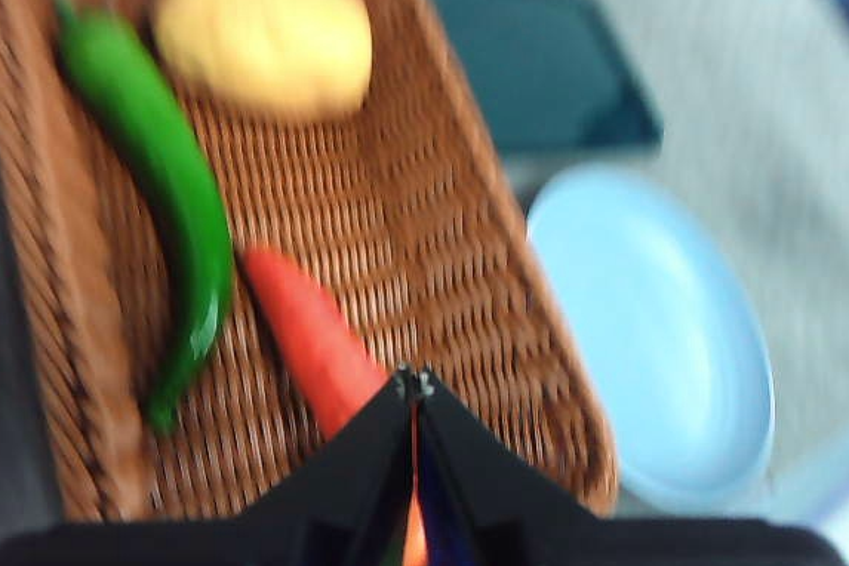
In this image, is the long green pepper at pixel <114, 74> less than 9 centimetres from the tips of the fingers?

Nope

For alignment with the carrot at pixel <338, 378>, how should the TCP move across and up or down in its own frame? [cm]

left by 2.7 and down by 5.6

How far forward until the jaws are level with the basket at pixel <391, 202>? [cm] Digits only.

19.9

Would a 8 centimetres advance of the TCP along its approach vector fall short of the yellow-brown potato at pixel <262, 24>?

Yep

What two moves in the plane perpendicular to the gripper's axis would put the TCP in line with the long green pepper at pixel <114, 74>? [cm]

left by 11.2 and up by 4.6

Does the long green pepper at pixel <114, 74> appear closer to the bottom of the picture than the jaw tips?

Nope

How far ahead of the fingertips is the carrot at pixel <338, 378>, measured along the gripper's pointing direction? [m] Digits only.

0.098

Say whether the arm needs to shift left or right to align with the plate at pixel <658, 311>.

right

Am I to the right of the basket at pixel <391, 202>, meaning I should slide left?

Yep

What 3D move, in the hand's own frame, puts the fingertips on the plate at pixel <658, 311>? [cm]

right by 15.2, down by 10.9 and forward by 26.7

